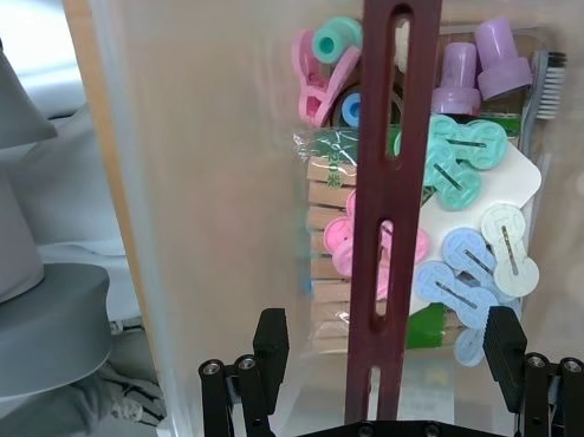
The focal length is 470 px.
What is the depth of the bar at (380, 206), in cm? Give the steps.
Physical size ≈ 1.6 cm
Endpoints: (356, 205), (419, 208)
Apparent size = sqrt((419 - 356)^2 + (208 - 205)^2) = 63 px
Depth = focal length * physical size / apparent size = 470 * 1.6 / 63 = 11.9 cm
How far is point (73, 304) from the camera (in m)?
0.40
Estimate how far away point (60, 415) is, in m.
0.93
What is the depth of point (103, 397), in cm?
105.0
